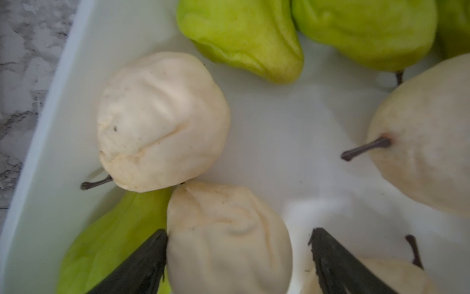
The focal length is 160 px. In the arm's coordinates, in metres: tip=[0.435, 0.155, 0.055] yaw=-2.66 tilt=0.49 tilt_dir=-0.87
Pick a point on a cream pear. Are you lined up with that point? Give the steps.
Cream pear: pixel (226, 236)
Spot straight below the gripper: (237, 239)
Error right in the image ≈ -0.002 m
Error up in the image ≈ 0.010 m
Image right, in the arm's axes = (cos(yaw), sin(yaw)) = (cos(-2.66), sin(-2.66)) = (-0.886, -0.463)
Image up, in the arm's axes = (-sin(yaw), cos(yaw)) = (0.463, -0.886)
Move = error right × image right + error up × image up = -0.002 × (-0.886, -0.463) + 0.010 × (0.463, -0.886) = (0.006, -0.008) m
Goal = tip + move = (0.435, 0.155) + (0.006, -0.008) = (0.441, 0.147) m
Length of the move = √(0.006² + (-0.008)²) = 0.010 m
Lined up (within 0.02 m)? 0.010 < 0.02, so yes
